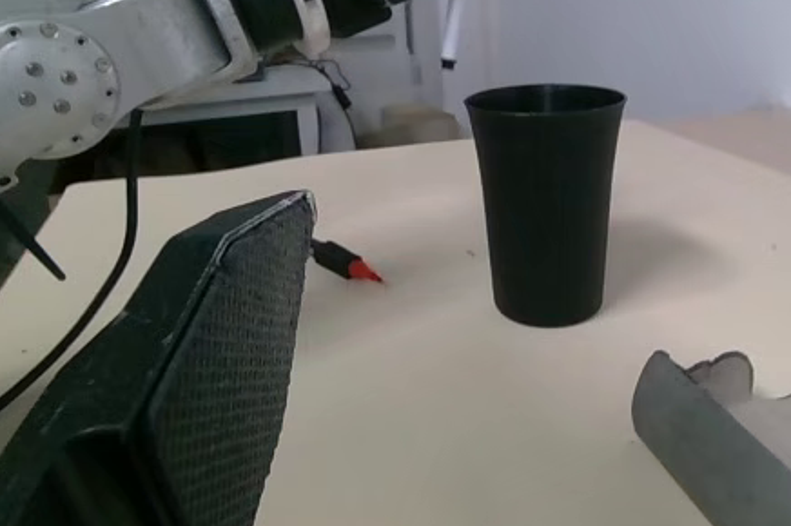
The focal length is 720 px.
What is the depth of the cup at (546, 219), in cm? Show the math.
Physical size ≈ 13.3 cm
Edges: (546, 86), (546, 327)
Size in pixels = 327 - 86 = 241 px
Distance = focal length * physical size / size in pixels = 720 * 13.3 / 241 = 39.7 cm
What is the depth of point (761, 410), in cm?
29.5
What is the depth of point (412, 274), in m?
0.44
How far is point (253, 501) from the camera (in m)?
0.07
